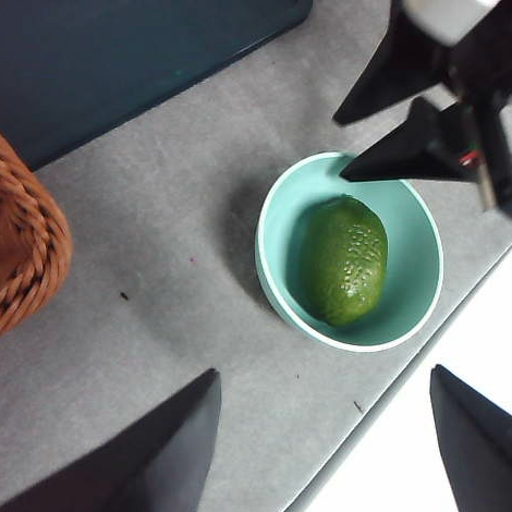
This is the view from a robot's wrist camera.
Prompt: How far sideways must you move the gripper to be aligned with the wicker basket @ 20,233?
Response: Left 5.3 in.

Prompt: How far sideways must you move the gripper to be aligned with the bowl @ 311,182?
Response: Left 0.5 in.

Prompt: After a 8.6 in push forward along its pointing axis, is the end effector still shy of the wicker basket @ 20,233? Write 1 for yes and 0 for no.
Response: 0

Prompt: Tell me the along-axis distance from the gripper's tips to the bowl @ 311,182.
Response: 8.2 in.

